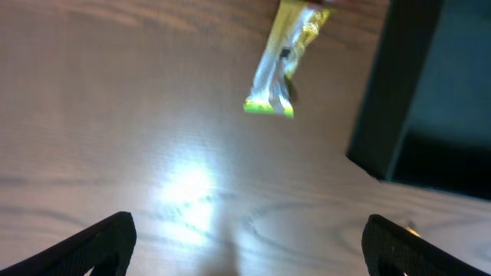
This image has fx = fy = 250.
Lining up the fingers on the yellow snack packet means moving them 2.0 inches to the right and 2.8 inches up.
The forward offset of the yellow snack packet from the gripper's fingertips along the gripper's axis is 7.3 inches.
